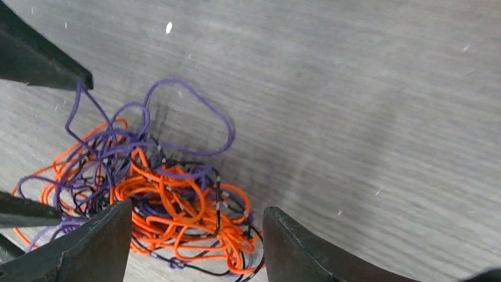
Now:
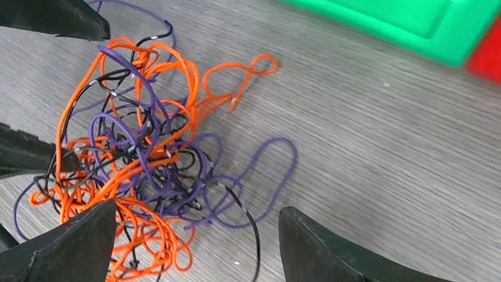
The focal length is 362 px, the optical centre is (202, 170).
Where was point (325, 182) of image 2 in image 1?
[271, 93]
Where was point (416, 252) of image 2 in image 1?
[372, 147]
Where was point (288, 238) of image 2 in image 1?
on the gripper
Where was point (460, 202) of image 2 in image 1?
[410, 83]
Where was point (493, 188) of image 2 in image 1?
[441, 61]
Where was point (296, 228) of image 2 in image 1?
on the gripper
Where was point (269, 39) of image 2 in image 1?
out of view
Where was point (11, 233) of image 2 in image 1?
out of view
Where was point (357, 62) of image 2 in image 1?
out of view
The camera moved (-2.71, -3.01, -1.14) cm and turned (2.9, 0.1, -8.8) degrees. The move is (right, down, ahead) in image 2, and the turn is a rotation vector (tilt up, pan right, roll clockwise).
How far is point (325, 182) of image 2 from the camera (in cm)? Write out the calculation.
Match in image 1: (271, 93)
Lens distortion: small
Without the rotation = (271, 93) rotated by (-2.9, -0.1, 8.8) degrees = (279, 123)
Shift in y = 123 - 182 = -59 px
Pixels from centre = 123 - 170 = -47 px
Depth = (focal length * move down - pixels from centre * move ahead) / shift = (362 * (-3.01) - (-47) * (-1.14)) / (-59) = (-1089.62 - 53.58) / (-59) = -1143.2 / (-59) = 19.4 cm
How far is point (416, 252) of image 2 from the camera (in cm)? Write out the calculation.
Match in image 1: (372, 147)
Lens distortion: small
Without the rotation = (372, 147) rotated by (-2.9, -0.1, 8.8) degrees = (371, 191)
Shift in y = 191 - 252 = -61 px
Pixels from centre = 191 - 170 = 21 px
Depth = (focal length * move down - pixels from centre * move ahead) / shift = (362 * (-3.01) - 21 * (-1.14)) / (-61) = (-1089.62 - (-23.94)) / (-61) = -1065.68 / (-61) = 17.5 cm
